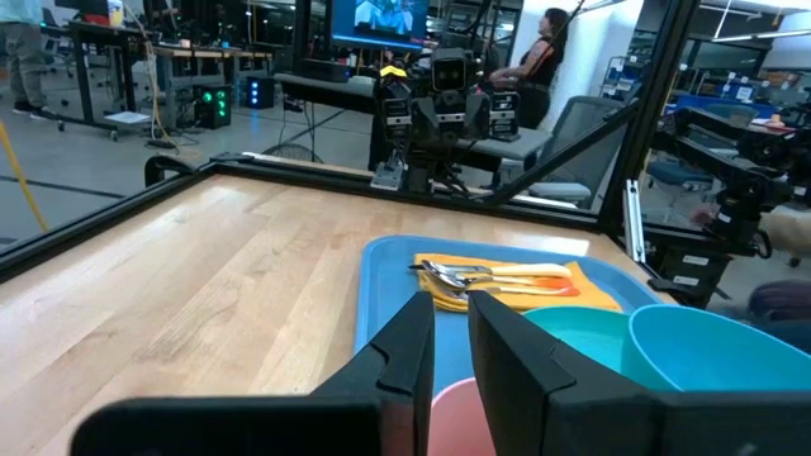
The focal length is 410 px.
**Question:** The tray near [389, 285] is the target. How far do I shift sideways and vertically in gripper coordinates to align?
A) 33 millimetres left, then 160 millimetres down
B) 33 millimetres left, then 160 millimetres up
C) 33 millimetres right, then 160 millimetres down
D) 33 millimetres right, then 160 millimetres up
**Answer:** A

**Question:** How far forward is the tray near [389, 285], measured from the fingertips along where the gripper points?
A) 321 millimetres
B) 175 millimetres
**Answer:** A

